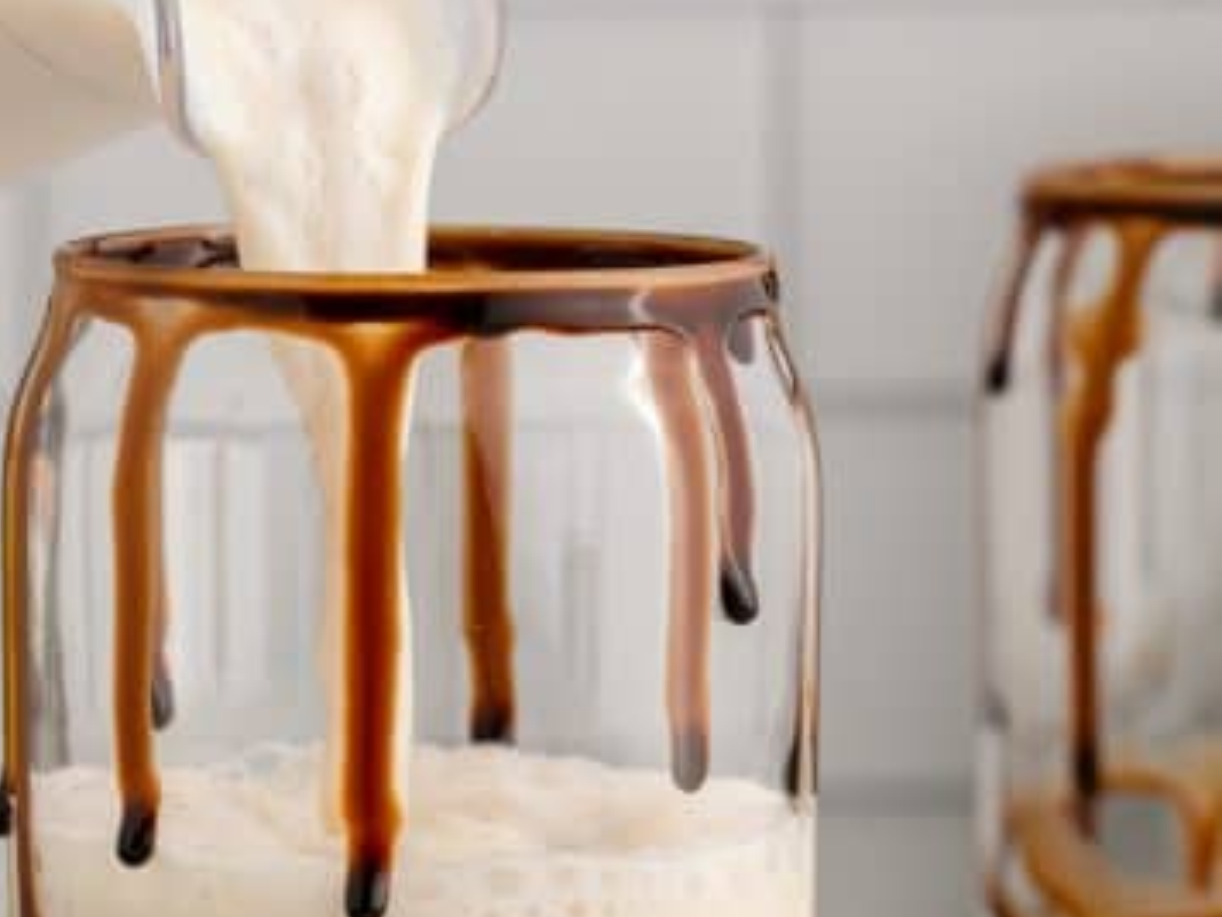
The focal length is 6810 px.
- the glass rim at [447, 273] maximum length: 6 cm
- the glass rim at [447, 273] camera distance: 61 cm
